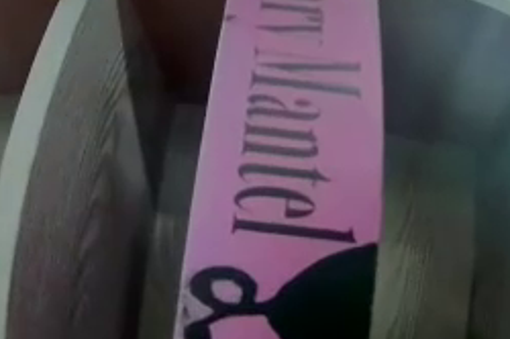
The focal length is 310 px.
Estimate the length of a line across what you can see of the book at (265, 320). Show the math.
Physical size ≈ 2.9 cm
Edges: (177, 309), (367, 333)
Size in the image = √((367 - 177)² + (333 - 309)²) = 192 px
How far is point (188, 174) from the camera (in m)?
0.215
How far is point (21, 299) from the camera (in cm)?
8.1
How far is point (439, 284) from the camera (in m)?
0.203
